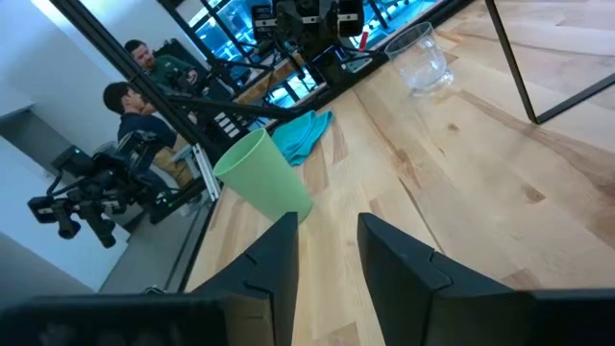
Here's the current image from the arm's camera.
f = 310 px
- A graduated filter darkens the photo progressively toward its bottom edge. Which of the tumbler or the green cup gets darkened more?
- the green cup
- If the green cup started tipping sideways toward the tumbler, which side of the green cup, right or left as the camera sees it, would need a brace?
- right
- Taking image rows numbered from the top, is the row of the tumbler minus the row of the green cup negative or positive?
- negative
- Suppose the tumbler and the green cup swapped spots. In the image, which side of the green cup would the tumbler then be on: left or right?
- left
